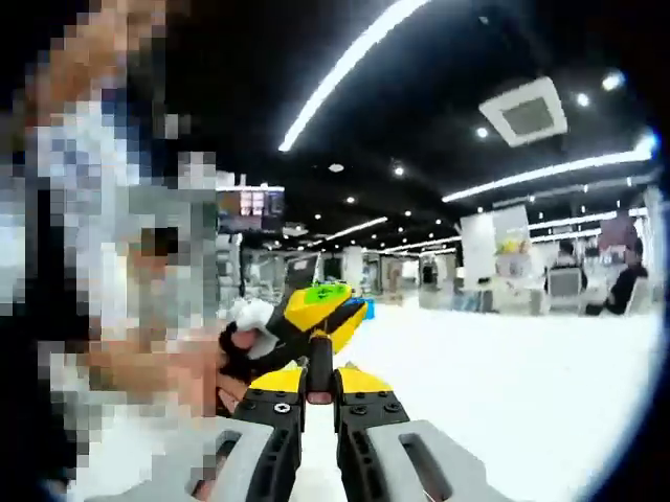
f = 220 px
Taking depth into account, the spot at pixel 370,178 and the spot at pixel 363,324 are 368.1 cm apart.
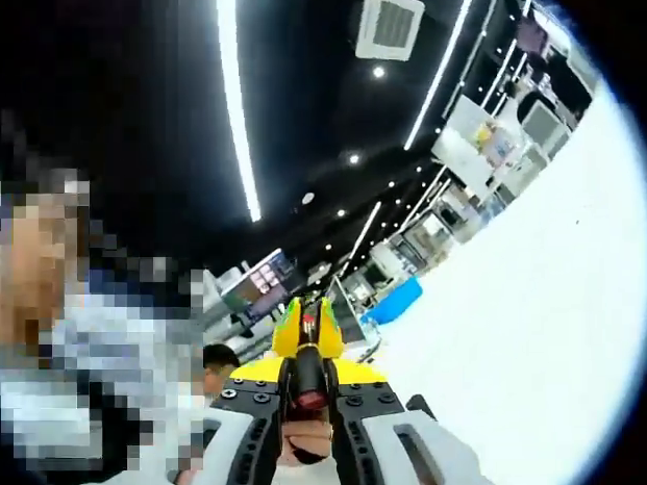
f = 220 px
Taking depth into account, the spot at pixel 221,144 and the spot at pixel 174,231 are 145.4 cm apart.
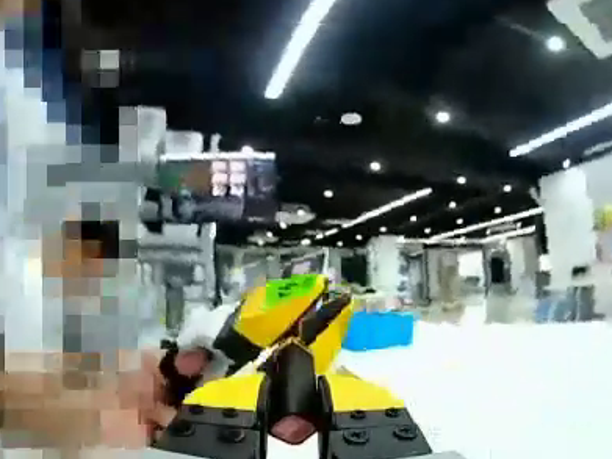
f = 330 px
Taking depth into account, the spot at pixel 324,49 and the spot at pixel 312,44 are 12.5 cm apart.
